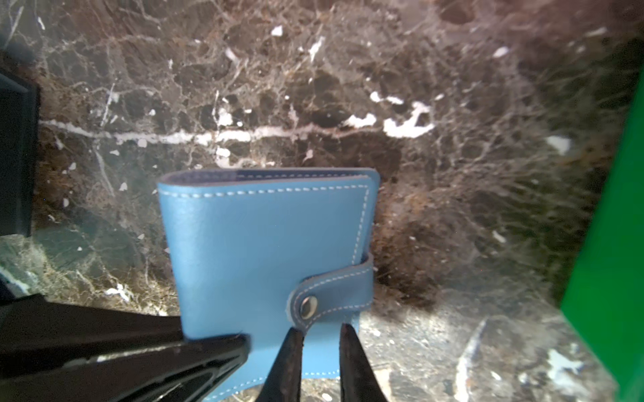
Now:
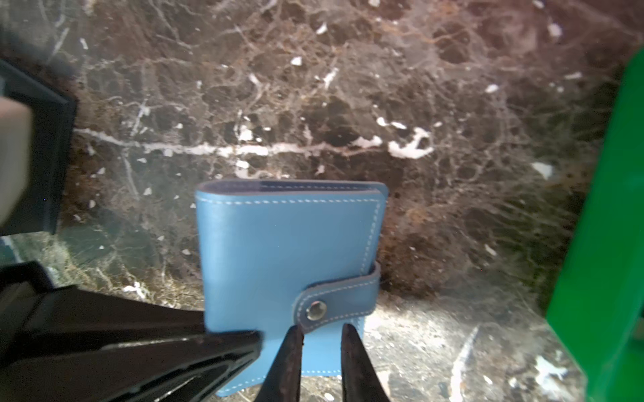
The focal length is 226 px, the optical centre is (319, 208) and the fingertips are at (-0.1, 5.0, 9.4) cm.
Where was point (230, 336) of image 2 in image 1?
[211, 343]
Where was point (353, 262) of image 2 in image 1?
[344, 255]
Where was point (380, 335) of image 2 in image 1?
[379, 332]
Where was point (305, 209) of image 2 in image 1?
[286, 199]
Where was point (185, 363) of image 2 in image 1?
[161, 376]
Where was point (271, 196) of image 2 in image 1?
[247, 186]
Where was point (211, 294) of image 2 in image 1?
[187, 298]
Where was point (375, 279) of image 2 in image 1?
[368, 268]
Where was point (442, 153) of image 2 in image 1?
[444, 130]
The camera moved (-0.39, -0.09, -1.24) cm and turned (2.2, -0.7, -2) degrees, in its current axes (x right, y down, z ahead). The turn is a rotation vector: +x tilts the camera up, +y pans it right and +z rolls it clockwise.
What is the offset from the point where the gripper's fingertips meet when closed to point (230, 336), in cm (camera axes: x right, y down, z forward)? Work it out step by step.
In image 1: (211, 343)
Lens distortion: small
Corrected for the turn = (211, 343) rotated by (-2.2, 0.7, 2) degrees = (207, 350)
Disparity in x = 207 - 230 = -23 px
Pixels from centre = 207 - 319 = -112 px
Depth = (focal length · move right - pixels from centre · move ahead) / disparity = (226 · (-0.39) - (-112) · (-1.24)) / (-23) = (-88.14 - 138.88) / (-23) = -227.02 / (-23) = 9.9 cm
Right of the camera ≈ -3.9 cm
Down from the camera ≈ 5.2 cm
From the fingertips = (right, down, depth) - fingertips = (-3.9, 5.2, 9.9) - (-0.1, 5.0, 9.4) = (-3.8, 0.2, 0.5) cm
Would closing now pinch that exact spot? maybe
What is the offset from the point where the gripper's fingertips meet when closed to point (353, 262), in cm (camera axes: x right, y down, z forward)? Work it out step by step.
In image 1: (344, 255)
Lens distortion: small
Corrected for the turn = (344, 255) rotated by (-2.2, 0.7, 2) degrees = (345, 265)
Disparity in x = 345 - 353 = -8 px, too small to triangulate
Estimated depth ≈ 10.1 cm
Right of the camera = (x - centre x) · depth / focal length = (353 - 319) · 10.1 / 226 = 1.5 cm
Down from the camera = (y - centre y) · depth / focal length = (262 - 208) · 10.1 / 226 = 2.4 cm
From the fingertips = (right, down, depth) - fingertips = (1.5, 2.4, 10.1) - (-0.1, 5.0, 9.4) = (1.6, -2.6, 0.7) cm
Would closing now pinch that exact spot? no
